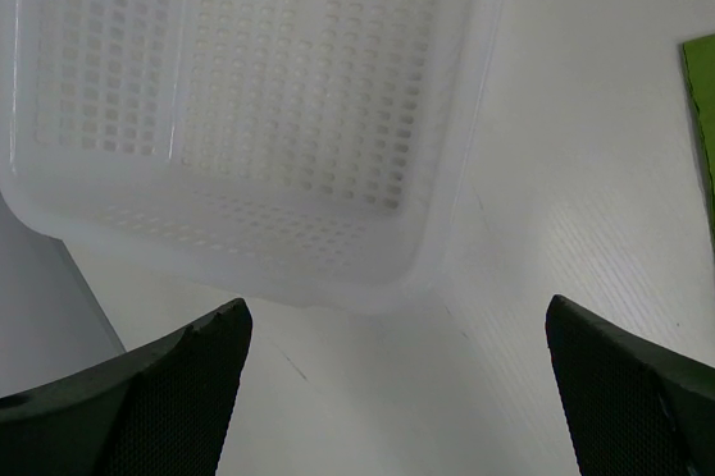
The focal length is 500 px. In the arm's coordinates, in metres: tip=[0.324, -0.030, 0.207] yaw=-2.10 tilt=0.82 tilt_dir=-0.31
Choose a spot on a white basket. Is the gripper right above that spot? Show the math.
White basket: at (238, 115)
Going straight down, the gripper lands at: (439, 263)
Error right in the image ≈ -0.157 m
Error up in the image ≈ 0.092 m
Image right, in the arm's axes = (cos(yaw), sin(yaw)) = (cos(-2.10), sin(-2.10)) = (-0.505, -0.863)
Image up, in the arm's axes = (-sin(yaw), cos(yaw)) = (0.863, -0.505)
Move = error right * image right + error up * image up = -0.157 * (-0.505, -0.863) + 0.092 * (0.863, -0.505) = (0.159, 0.089) m
New position = tip + move = (0.324, -0.030) + (0.159, 0.089) = (0.483, 0.059) m
Distance to move = sqrt(0.159^2 + 0.089^2) = 0.182 m
Lined up (within 0.02 m)? 0.182 >= 0.02, so no
